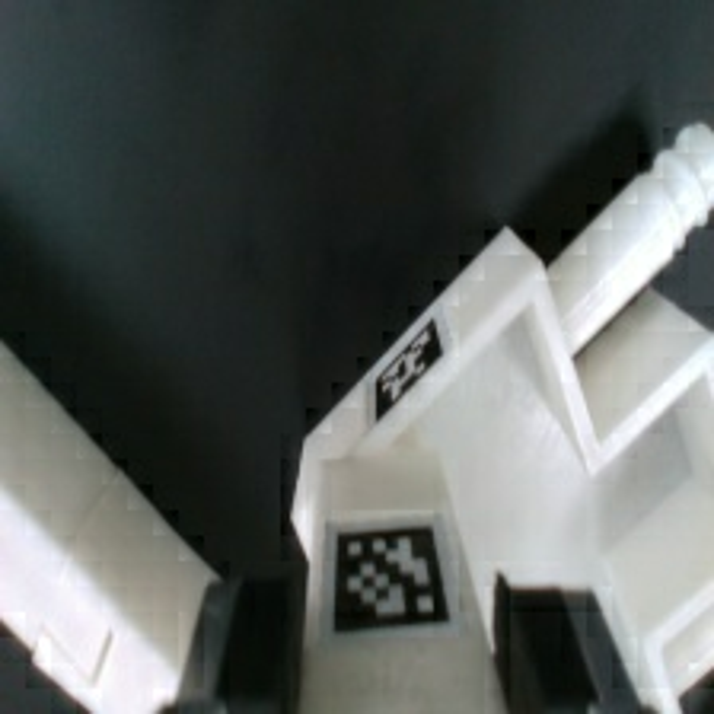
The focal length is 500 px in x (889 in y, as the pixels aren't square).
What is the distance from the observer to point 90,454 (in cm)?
15.4

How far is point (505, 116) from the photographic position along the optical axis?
14.2 cm

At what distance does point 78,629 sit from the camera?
0.445 feet

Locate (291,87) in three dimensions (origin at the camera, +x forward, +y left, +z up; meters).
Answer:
(0.141, 0.020, 0.042)

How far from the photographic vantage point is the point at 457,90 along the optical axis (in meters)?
0.141

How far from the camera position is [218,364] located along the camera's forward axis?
0.507 ft

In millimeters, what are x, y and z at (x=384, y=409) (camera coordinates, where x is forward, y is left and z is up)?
(115, -5, -8)

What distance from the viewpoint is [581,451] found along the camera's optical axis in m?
0.128

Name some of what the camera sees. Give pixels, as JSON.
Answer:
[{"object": "tagged white block", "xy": [390, 575]}]

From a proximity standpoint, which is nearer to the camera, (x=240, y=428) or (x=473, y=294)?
(x=473, y=294)

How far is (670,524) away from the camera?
15.2cm

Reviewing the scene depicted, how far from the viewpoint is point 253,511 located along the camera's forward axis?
0.533ft

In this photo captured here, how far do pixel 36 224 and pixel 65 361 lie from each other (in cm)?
2.4

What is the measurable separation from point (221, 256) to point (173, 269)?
15 mm

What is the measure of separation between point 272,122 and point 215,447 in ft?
0.196

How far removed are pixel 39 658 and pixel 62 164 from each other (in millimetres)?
78
